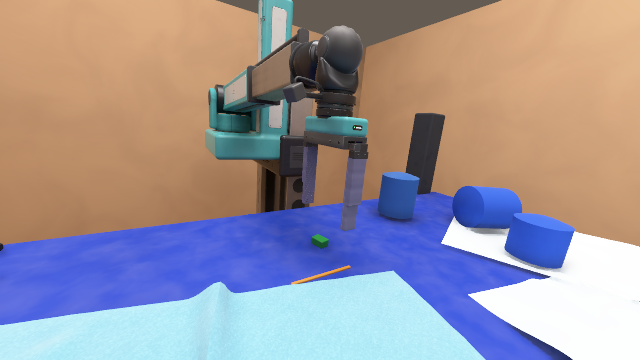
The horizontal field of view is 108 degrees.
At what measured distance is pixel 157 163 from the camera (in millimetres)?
1695

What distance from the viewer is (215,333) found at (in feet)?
0.75

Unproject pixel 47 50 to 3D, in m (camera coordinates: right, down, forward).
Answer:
(-1.524, -0.724, 1.308)

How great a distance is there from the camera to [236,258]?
15.38 inches

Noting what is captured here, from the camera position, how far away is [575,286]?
38.5cm

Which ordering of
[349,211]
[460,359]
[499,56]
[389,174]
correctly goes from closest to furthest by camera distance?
1. [460,359]
2. [349,211]
3. [389,174]
4. [499,56]

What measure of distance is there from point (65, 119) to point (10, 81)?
0.866 feet

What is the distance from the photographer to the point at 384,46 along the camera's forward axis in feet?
6.99

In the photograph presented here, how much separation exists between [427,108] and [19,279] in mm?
2045

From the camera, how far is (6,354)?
0.21 meters

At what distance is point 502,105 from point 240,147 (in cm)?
150.9

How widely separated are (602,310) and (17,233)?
2.48 m

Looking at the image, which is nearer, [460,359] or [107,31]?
[460,359]

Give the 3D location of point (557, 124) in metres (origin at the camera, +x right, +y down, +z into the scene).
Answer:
(1.211, -0.283, 1.192)

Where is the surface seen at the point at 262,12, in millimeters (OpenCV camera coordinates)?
(-198, -576, 804)

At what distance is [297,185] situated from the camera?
1.01 metres

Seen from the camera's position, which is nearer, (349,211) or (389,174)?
(349,211)

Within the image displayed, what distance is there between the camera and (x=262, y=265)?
378 mm

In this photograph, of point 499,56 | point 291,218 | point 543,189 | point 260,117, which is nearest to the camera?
point 291,218

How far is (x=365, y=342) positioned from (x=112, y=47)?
2034 mm

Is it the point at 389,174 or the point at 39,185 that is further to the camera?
the point at 39,185

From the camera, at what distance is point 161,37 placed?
154.4 cm

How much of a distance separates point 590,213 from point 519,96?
68.2 centimetres
